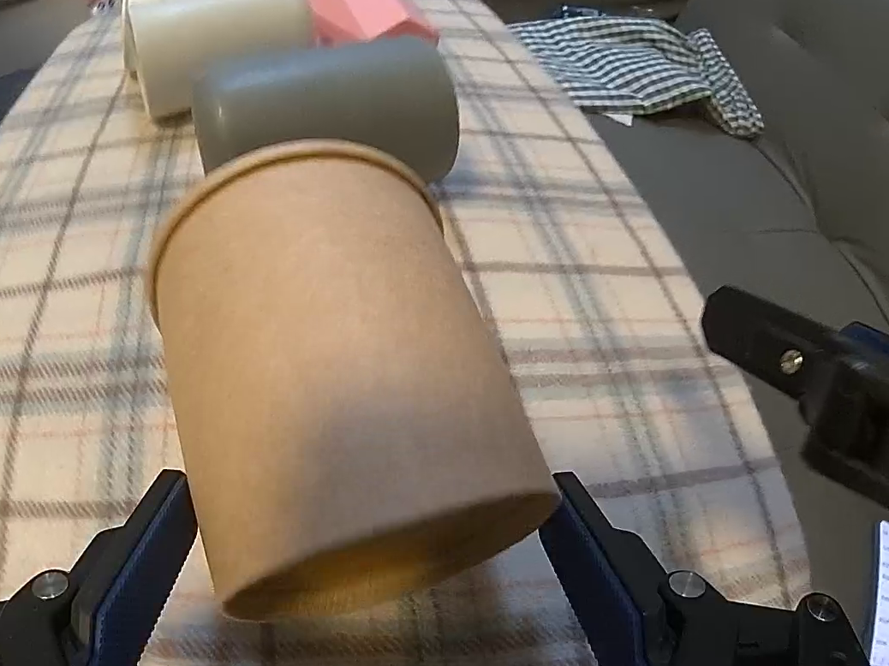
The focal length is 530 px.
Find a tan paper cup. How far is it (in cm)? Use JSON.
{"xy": [360, 447], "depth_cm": 7.8}
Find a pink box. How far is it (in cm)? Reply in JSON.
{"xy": [355, 6], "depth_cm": 27.9}
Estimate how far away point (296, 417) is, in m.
0.082
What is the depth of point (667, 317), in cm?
21.1
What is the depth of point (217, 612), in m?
0.137
